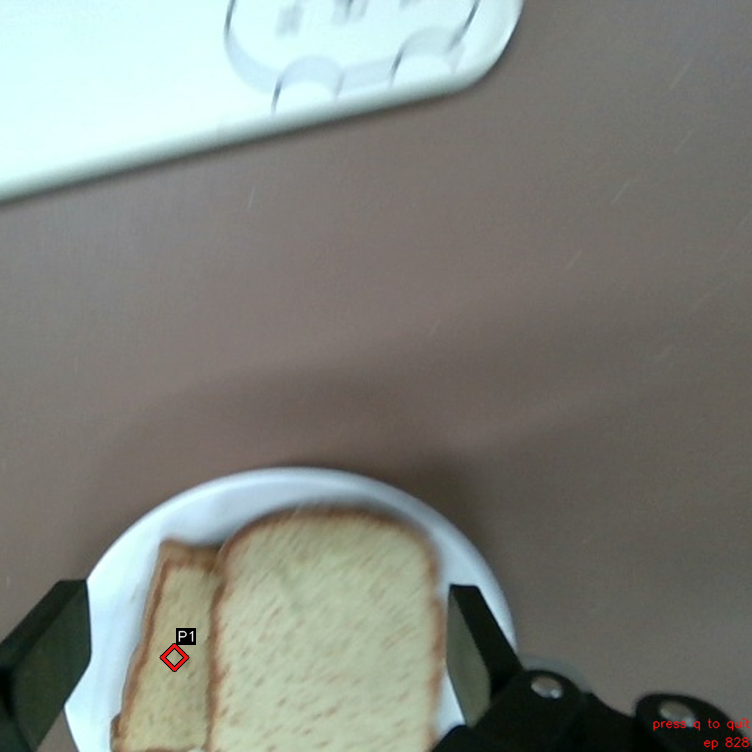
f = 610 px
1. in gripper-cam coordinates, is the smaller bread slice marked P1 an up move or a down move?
down
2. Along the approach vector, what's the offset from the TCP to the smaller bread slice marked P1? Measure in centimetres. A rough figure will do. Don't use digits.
twelve centimetres
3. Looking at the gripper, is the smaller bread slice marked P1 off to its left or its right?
left
